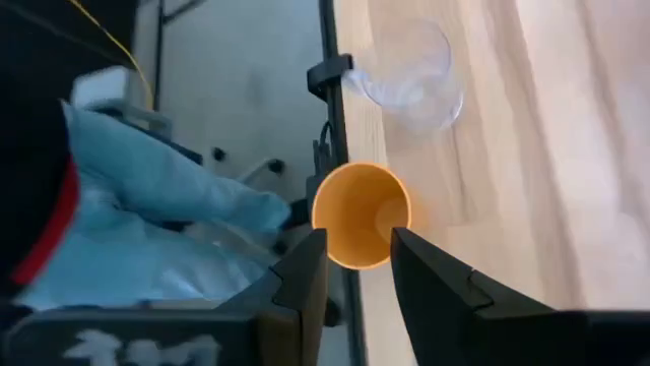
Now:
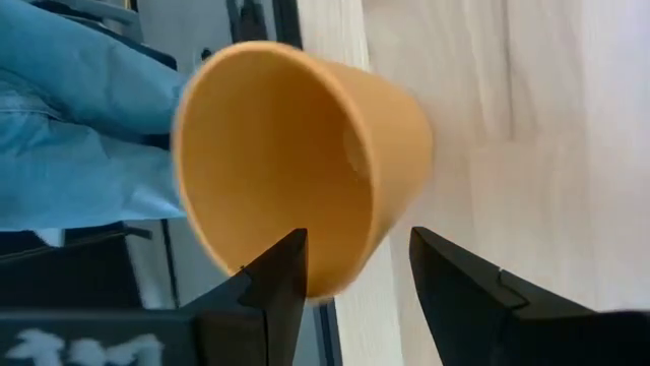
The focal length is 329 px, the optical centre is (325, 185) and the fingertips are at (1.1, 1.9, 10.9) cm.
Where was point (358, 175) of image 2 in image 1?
[384, 240]
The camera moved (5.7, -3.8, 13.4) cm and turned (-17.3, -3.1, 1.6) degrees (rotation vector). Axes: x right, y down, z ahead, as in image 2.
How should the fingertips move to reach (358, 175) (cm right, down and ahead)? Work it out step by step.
In image 1: (384, 240)
Lens distortion: small
Corrected for the turn = (384, 240) rotated by (17.3, 3.1, -1.6) degrees = (403, 138)
Disparity in x = 403 - 358 = 45 px
Pixels from centre = 403 - 325 = 78 px
Depth = (focal length · move right - pixels from centre · move ahead) / disparity = (329 · 5.7 - 78 · 13.4) / 45 = (1875.3 - 1045.2) / 45 = 830.1 / 45 = 18.4 cm
Right of the camera = (x - centre x) · depth / focal length = (358 - 325) · 18.4 / 329 = 1.8 cm
Down from the camera = (y - centre y) · depth / focal length = (175 - 185) · 18.4 / 329 = -0.6 cm
Offset = (right, down, depth) - fingertips = (1.8, -0.6, 18.4) - (1.1, 1.9, 10.9) = (0.7, -2.5, 7.5) cm
Between the fingers? no
